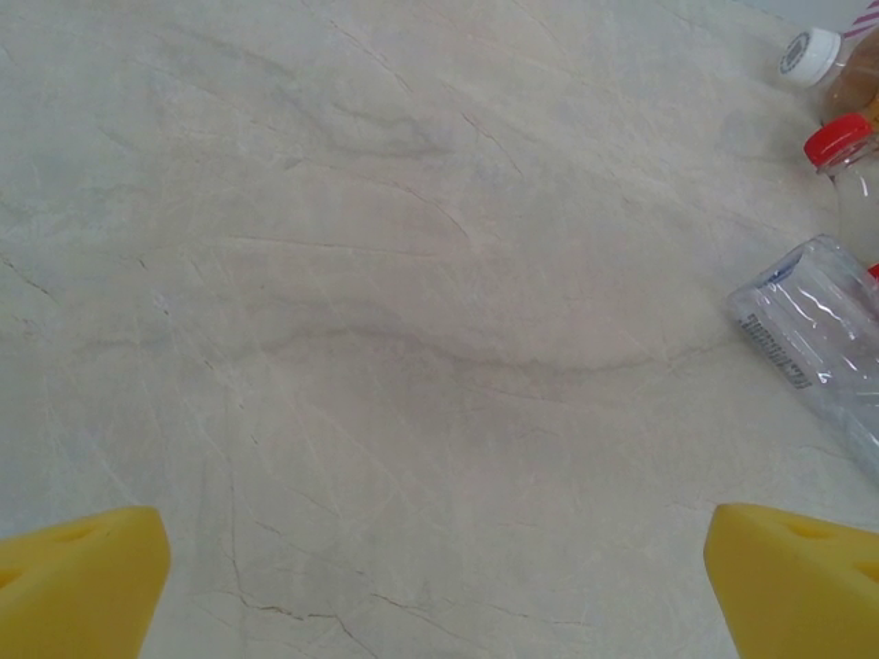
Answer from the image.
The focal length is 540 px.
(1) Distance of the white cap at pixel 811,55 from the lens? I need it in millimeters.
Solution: 314
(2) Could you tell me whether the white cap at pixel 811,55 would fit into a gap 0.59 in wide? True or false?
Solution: false
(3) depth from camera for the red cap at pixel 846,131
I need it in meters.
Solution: 0.290
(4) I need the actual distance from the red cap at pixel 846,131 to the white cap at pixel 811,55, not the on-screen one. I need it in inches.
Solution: 2.3
